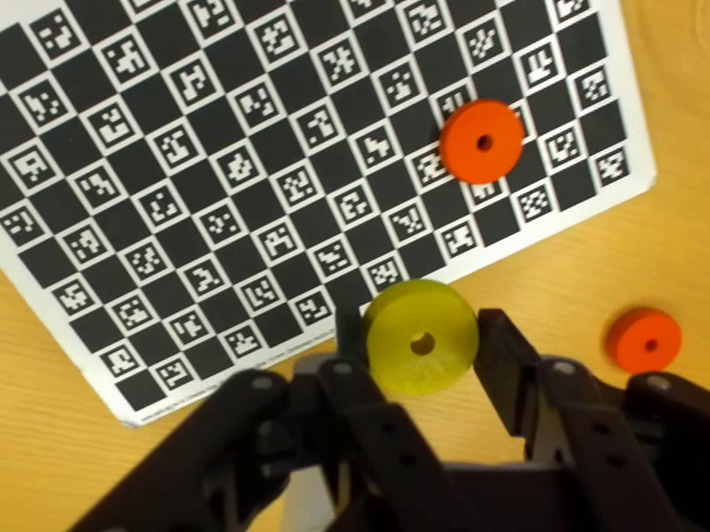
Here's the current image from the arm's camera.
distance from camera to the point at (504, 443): 0.32 m
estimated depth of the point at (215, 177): 0.24 m
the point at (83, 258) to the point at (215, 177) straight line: 0.07 m
